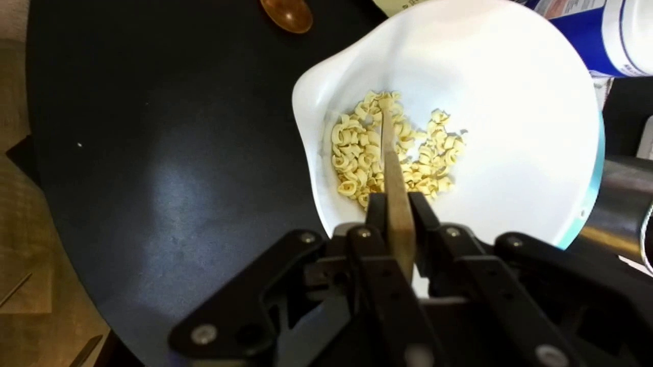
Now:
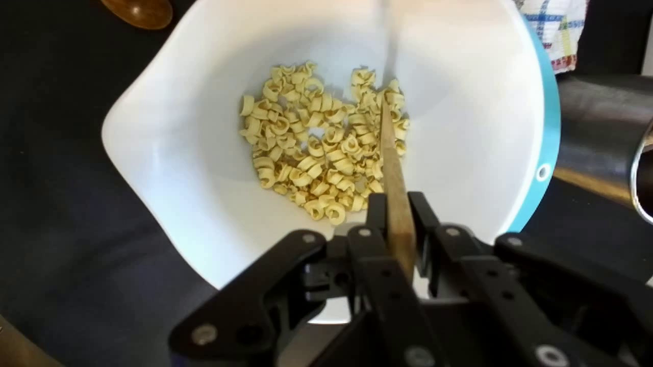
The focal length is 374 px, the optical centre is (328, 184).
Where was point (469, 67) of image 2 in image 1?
[536, 121]
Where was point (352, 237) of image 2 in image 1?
on the gripper
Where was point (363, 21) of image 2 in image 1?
[453, 71]
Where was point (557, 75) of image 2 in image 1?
hidden
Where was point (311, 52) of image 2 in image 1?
[401, 84]
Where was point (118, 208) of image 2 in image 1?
[204, 180]
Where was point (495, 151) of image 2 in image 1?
[545, 190]
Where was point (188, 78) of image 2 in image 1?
[350, 74]
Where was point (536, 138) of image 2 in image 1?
[584, 182]
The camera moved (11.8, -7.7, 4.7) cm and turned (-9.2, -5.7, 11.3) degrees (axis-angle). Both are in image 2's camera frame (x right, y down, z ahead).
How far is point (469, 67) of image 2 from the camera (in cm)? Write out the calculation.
In image 1: (536, 121)
Lens distortion: small
Corrected for the turn = (536, 121) rotated by (9.2, 5.7, -11.3) degrees = (575, 2)
Disparity in x = 575 − 469 = 106 px
Pixels from centre = 575 − 328 = 247 px
Depth = (focal length × move right − pixels from centre × move ahead) ÷ disparity = (374 × 11.8 − 247 × 4.7) ÷ 106 = (4413.2 − 1160.9) ÷ 106 = 3252.3 ÷ 106 = 30.7 cm
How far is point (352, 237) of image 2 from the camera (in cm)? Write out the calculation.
In image 1: it moves with the camera, so can't triangulate
Depth ≈ 12.7 cm
